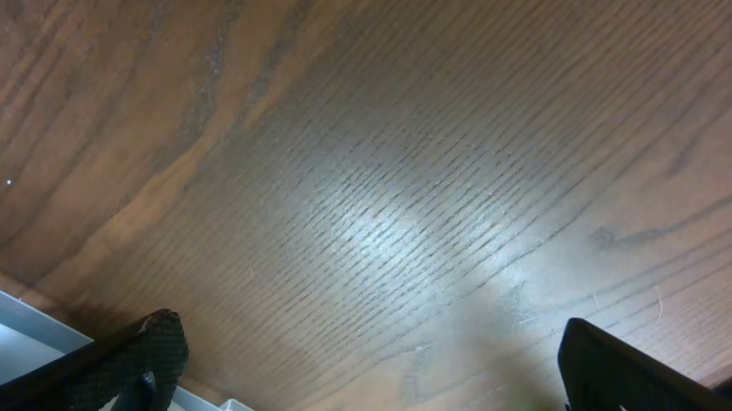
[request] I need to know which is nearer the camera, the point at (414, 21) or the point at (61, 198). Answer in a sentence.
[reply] The point at (414, 21) is nearer the lens.
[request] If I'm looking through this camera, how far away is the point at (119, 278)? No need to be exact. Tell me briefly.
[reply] Depth: 226 mm.
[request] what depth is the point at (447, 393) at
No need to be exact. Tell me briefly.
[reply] Depth: 287 mm.
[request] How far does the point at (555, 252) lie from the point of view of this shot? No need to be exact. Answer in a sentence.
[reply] Its depth is about 234 mm.
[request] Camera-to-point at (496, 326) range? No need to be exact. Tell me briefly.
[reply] About 260 mm from the camera.
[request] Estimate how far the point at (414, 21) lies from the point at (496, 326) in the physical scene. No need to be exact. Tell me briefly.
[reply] Around 195 mm.
